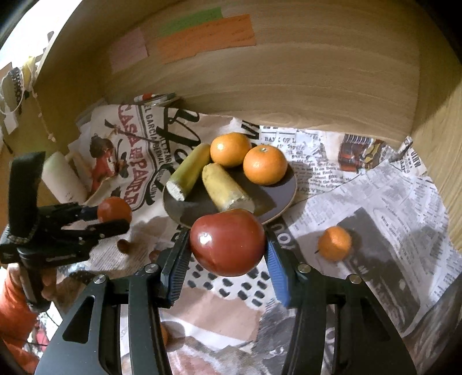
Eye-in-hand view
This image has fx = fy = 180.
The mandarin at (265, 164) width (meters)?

0.060 meters

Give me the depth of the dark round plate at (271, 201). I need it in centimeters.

22.7 centimeters

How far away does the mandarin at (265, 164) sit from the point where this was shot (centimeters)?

23.2 centimeters

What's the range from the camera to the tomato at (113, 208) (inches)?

7.0 inches

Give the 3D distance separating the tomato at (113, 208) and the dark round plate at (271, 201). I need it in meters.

0.197 meters

